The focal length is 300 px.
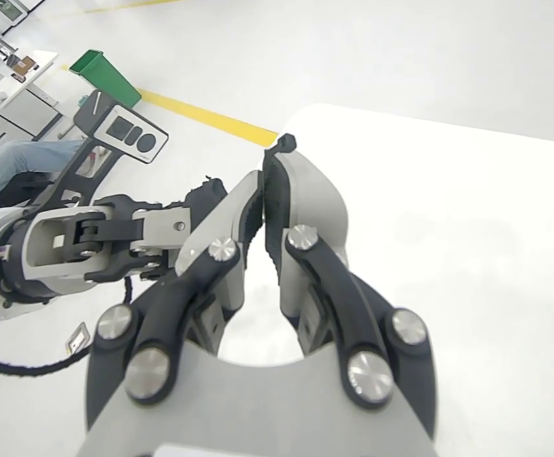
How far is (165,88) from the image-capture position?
85.92 inches

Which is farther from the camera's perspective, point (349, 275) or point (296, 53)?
point (296, 53)

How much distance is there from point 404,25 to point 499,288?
1662mm

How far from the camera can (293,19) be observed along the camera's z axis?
1.87 m

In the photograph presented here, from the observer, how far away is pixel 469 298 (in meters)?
0.32

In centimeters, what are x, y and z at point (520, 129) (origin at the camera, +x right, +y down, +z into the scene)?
(85.6, -35.8, 102.2)

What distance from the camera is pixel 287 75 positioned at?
64.51 inches

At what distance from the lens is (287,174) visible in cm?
10.4

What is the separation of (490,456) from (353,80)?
1.50 m

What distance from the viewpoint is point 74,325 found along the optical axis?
1.50m

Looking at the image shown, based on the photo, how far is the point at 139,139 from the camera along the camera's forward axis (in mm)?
223

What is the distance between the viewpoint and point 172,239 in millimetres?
164

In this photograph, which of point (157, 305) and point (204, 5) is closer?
point (157, 305)

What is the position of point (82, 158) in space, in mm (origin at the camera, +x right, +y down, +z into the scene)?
(-155, -56, 216)

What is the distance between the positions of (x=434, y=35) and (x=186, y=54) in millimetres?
1978

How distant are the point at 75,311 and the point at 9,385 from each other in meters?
0.44

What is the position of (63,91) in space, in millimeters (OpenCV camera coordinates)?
(-2484, -1580, 2980)

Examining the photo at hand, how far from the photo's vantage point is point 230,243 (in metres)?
0.09

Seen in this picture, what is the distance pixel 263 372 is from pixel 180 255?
0.04 m

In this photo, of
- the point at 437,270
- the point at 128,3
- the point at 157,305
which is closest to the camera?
the point at 157,305

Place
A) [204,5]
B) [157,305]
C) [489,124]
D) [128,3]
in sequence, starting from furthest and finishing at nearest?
[128,3] > [204,5] > [489,124] > [157,305]

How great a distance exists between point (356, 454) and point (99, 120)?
222 millimetres

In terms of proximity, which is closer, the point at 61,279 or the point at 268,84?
the point at 61,279
